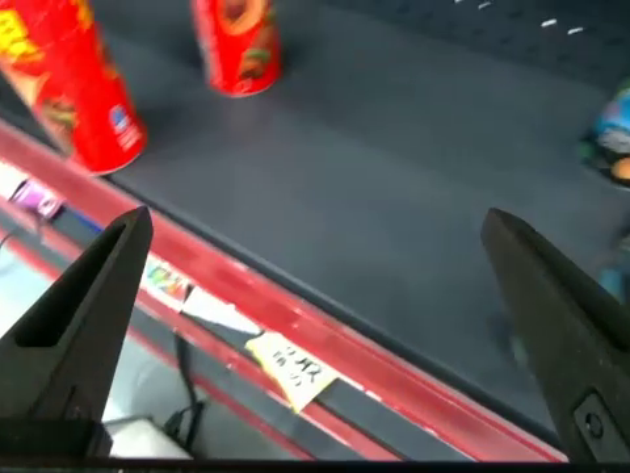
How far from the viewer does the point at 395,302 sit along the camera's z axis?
277 mm

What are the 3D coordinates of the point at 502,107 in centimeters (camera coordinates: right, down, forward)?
(15.3, -10.6, 37.1)

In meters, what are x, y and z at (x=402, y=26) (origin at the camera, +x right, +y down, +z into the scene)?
(0.083, -0.202, 0.426)

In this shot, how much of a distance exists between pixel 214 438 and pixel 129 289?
1075 mm

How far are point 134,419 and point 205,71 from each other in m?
0.969

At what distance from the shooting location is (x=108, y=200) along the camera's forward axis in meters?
0.335

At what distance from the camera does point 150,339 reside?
3.525 ft

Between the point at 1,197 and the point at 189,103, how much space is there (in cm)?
68.8

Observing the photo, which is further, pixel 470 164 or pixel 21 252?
pixel 21 252

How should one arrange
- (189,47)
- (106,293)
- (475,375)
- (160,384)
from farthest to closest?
(160,384)
(189,47)
(475,375)
(106,293)

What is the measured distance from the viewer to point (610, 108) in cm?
31.0

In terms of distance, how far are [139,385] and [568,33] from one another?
1.148 metres

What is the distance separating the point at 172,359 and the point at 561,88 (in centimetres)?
97.2

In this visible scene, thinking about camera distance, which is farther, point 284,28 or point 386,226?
point 284,28

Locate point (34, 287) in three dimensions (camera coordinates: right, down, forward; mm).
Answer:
(-844, 153, 1239)

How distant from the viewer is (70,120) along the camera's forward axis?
0.892 feet

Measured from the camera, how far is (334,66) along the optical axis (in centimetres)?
39.6

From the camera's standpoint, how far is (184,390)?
3.588ft

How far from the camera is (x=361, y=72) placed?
391mm

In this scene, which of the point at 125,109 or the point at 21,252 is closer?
the point at 125,109

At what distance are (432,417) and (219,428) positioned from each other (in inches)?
35.92

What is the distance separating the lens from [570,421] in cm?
8.6

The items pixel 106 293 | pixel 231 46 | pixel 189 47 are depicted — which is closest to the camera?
pixel 106 293
